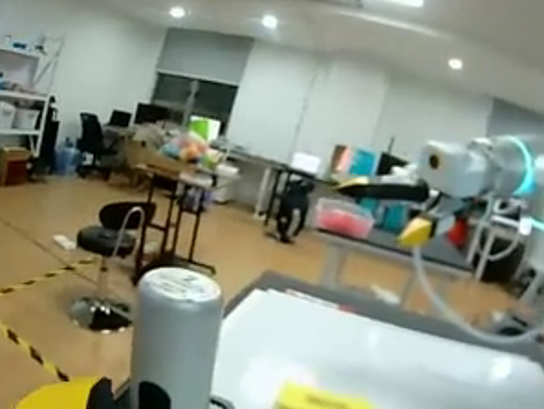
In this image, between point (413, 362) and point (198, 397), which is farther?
point (413, 362)

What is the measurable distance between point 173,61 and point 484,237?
16.347 feet

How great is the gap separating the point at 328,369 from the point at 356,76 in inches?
187.53

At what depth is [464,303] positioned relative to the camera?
126.28 inches

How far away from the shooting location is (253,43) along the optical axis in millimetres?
5067

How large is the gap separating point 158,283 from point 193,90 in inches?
214.99

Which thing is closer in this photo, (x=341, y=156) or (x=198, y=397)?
(x=198, y=397)

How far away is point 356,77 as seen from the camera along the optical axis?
4.762 meters

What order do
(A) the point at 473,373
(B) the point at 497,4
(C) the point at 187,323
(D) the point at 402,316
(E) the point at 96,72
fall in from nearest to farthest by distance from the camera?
(C) the point at 187,323 < (A) the point at 473,373 < (D) the point at 402,316 < (B) the point at 497,4 < (E) the point at 96,72

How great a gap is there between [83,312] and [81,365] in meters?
0.430

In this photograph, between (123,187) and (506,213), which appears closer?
(506,213)

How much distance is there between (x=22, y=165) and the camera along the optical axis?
3.743 m

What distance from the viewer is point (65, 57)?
4.333m

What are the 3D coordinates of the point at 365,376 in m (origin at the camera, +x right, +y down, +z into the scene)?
(0.125, 0.244, 0.498)

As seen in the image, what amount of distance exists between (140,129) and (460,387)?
5264mm

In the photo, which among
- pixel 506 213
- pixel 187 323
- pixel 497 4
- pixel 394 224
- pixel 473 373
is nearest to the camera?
pixel 187 323

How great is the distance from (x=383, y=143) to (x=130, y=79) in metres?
3.865

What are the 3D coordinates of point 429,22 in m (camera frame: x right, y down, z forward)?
(1.498, -1.847, 3.348)

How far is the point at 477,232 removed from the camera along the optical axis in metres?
4.290

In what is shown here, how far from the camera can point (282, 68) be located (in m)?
4.989

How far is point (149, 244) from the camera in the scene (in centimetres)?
282.5

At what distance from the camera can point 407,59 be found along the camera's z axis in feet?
14.440

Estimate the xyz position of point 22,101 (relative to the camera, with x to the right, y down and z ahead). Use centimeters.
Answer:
(-309.5, -123.2, 390.9)
